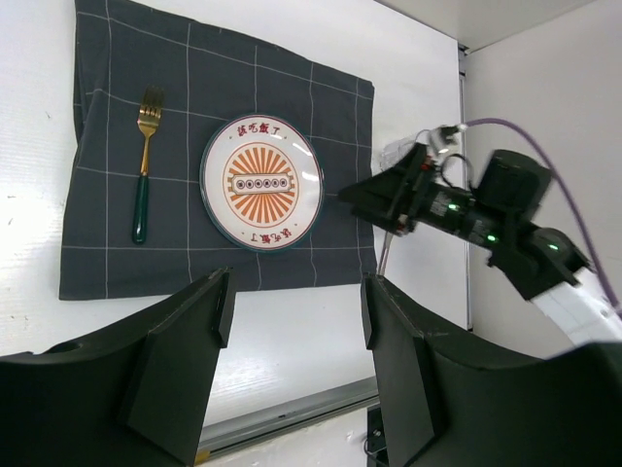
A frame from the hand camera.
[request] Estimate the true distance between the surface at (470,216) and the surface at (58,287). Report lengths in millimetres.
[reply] approximately 482 millimetres
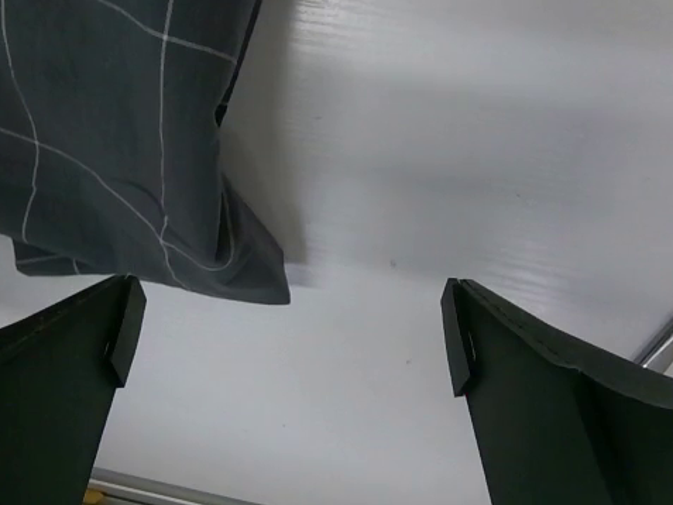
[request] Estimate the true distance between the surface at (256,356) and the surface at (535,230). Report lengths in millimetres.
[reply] approximately 172 millimetres
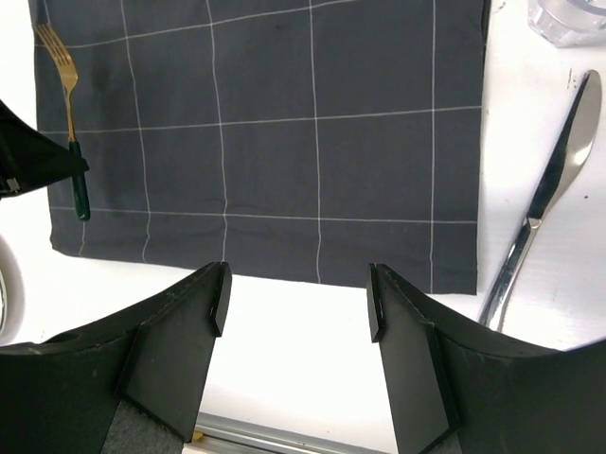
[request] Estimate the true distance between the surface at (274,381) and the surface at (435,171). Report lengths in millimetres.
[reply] approximately 268 millimetres
